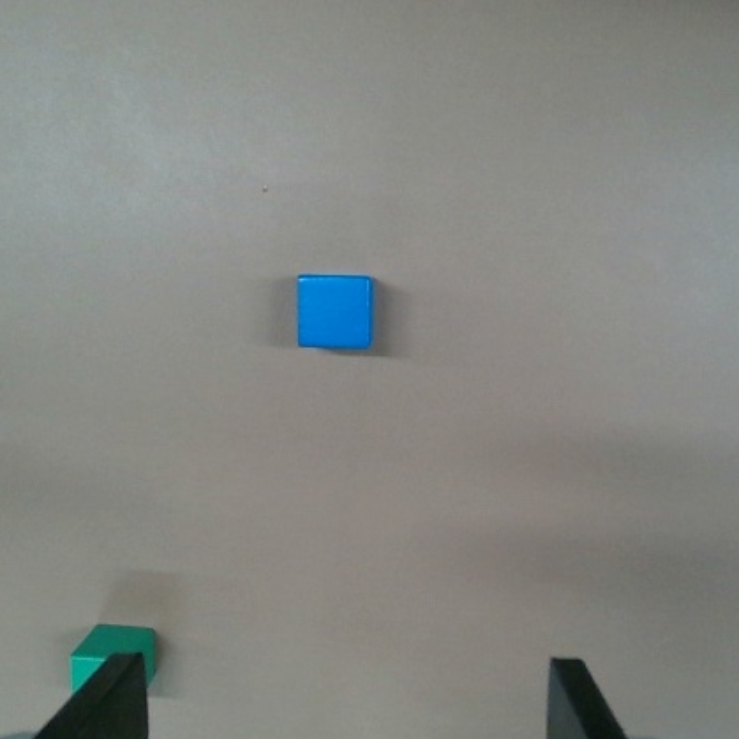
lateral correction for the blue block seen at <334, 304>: left
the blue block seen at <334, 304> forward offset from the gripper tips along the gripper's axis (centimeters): 31
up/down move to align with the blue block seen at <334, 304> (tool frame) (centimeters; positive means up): 11
